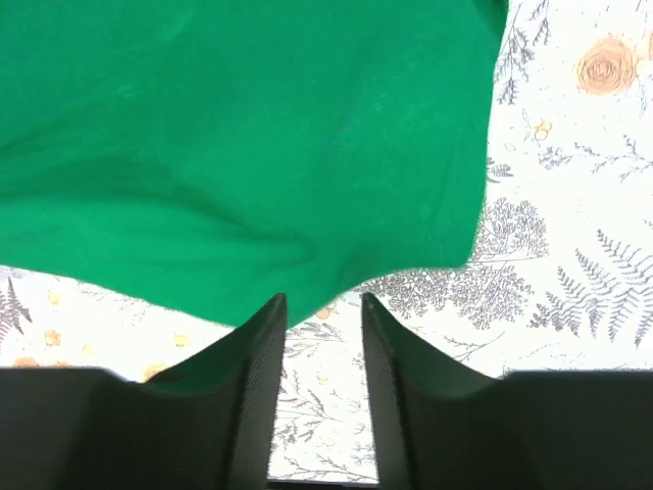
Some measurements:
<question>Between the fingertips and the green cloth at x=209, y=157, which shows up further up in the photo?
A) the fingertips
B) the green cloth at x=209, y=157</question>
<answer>B</answer>
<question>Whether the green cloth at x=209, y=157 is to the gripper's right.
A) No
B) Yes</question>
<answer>A</answer>
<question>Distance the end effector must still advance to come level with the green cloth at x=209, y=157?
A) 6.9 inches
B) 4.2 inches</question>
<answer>A</answer>
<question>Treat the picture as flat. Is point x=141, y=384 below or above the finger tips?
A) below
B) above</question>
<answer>A</answer>
